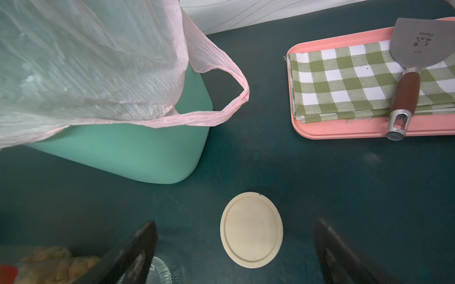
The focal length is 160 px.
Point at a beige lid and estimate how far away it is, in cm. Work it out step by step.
Position in the image: (251, 230)
Edges: (220, 230), (283, 230)
Apparent size = 283 - 220 = 63 px
Real size ≈ 8.0 cm
Depth = focal length · real size / apparent size = 160 · 8.0 / 63 = 20.3 cm
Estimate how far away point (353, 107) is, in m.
0.251
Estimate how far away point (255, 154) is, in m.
0.267
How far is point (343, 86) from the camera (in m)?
0.275
